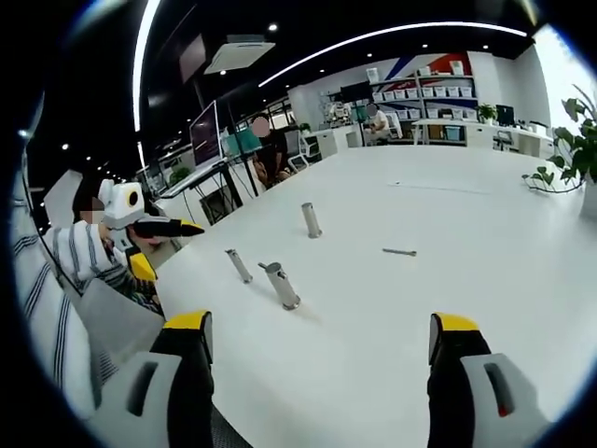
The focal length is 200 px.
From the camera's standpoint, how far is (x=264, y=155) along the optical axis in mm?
2140

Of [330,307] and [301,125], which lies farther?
[301,125]

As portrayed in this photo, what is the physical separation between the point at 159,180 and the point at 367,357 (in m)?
5.38

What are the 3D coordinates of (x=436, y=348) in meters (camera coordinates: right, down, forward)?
(0.081, 0.078, 0.092)

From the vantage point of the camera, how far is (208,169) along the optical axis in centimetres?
62.0

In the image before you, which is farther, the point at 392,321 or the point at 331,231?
the point at 331,231

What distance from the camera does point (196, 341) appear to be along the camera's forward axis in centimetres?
9.5

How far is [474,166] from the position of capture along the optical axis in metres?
0.48

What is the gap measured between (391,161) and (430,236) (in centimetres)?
50.2

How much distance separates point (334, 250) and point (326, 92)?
244.35 inches

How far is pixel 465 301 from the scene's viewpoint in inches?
6.47

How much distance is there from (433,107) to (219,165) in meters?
5.09

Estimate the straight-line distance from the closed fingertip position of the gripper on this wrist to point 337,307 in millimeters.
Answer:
107

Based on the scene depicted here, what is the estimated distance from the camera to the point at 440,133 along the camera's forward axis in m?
3.59

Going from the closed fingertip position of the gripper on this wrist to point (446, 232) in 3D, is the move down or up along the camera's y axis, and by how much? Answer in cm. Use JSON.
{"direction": "up", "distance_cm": 5.5}

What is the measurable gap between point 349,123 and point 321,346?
4.77 meters

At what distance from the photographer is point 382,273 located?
0.25 m

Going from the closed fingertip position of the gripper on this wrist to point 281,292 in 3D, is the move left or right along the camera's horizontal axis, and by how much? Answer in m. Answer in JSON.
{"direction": "left", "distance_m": 0.040}

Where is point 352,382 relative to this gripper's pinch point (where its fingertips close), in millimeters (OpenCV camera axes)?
(33, 79, 13)

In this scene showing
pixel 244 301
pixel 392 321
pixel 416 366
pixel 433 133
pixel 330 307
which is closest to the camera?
pixel 416 366

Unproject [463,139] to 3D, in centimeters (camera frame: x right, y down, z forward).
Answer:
(344.4, -202.1, 317.6)

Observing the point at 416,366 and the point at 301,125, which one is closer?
the point at 416,366

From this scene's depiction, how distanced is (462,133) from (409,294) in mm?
4933

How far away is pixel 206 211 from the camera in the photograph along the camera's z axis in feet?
6.54

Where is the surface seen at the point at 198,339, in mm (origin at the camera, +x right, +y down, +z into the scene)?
(-73, 71, 98)

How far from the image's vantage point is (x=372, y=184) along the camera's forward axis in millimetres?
531

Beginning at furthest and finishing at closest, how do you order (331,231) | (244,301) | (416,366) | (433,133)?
(433,133) > (331,231) > (244,301) > (416,366)
